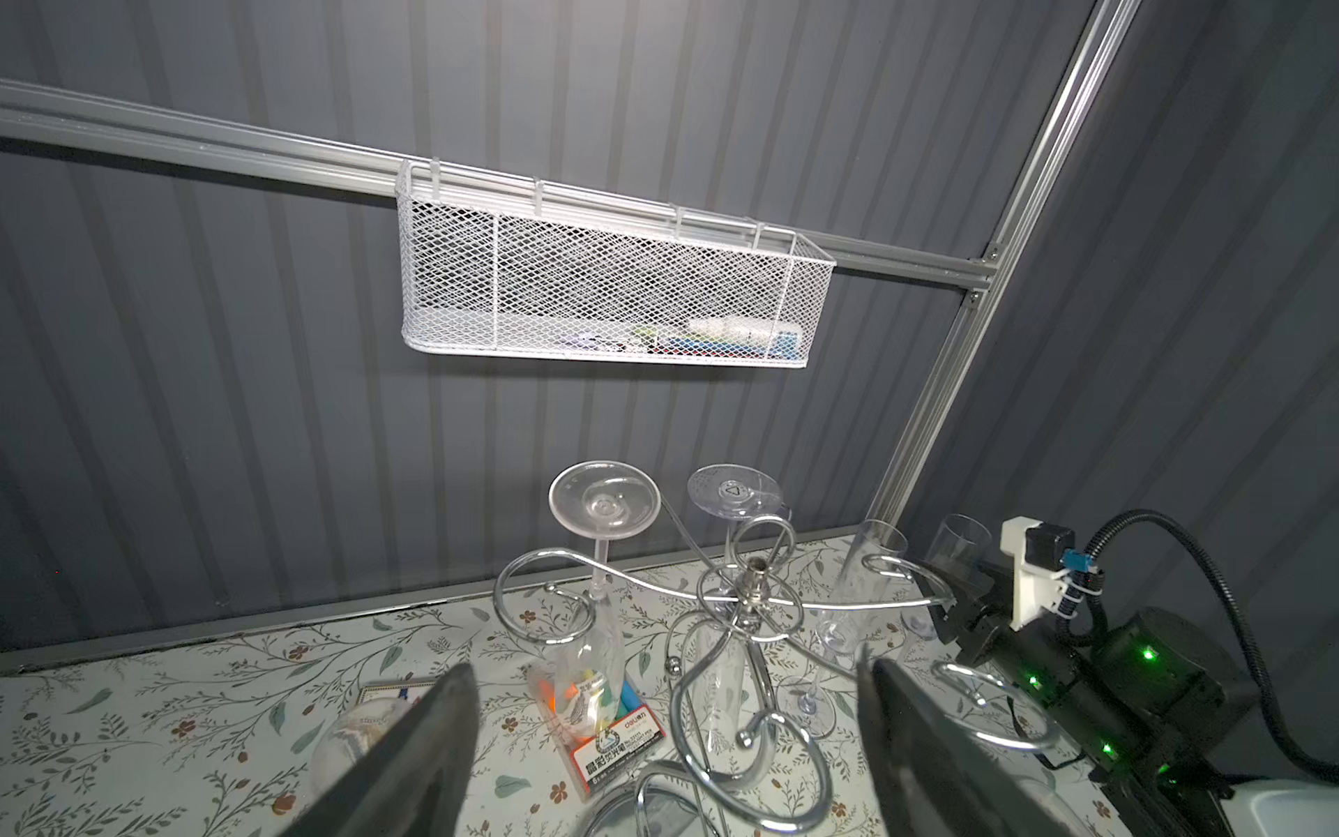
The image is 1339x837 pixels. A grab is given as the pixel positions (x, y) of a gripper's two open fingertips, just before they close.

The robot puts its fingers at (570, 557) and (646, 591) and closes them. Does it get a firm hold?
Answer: No

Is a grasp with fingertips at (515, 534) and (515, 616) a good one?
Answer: No

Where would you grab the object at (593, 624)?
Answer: [[567, 588], [644, 561]]

